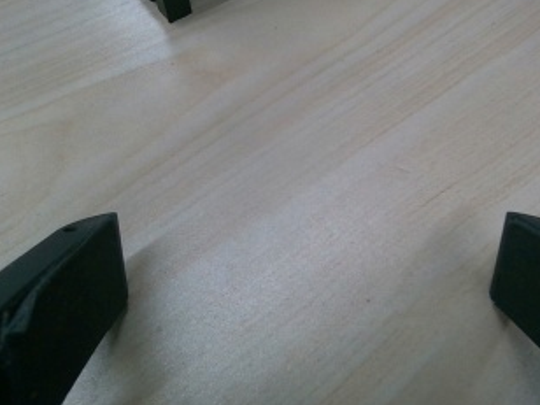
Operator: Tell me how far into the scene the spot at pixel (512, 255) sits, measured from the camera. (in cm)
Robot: The camera is 7.9 centimeters from the spot at pixel (512, 255).
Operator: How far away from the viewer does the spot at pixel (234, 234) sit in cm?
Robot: The depth is 10.7 centimeters.
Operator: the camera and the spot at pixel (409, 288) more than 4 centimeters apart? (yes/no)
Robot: yes
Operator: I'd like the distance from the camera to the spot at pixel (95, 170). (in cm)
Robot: Estimated at 11.6 centimeters.
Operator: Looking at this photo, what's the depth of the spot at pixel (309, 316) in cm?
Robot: The camera is 9.7 centimeters from the spot at pixel (309, 316).
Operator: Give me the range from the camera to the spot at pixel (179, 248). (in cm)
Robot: About 10.5 centimeters.
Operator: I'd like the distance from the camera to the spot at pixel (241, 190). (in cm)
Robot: Approximately 11.3 centimeters.
